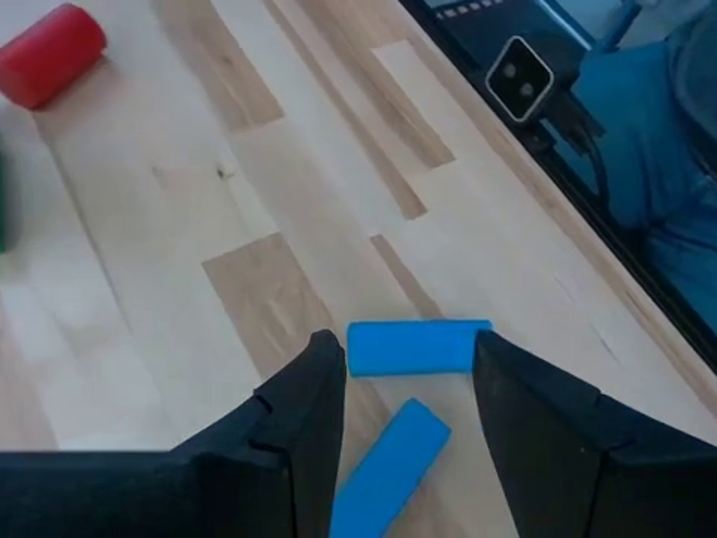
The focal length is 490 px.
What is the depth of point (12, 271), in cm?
22.9
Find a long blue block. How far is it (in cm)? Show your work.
Location: (380, 486)
Endpoints: (363, 461), (410, 495)
Apparent size = √((410 - 363)² + (495 - 461)²) = 58 px
True size ≈ 2.5 cm
Distance from the camera = focal length · true size / apparent size = 490 · 2.5 / 58 = 21.1 cm
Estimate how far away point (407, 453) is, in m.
0.215
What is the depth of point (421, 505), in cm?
22.0
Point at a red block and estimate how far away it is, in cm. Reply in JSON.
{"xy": [38, 65], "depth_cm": 25.9}
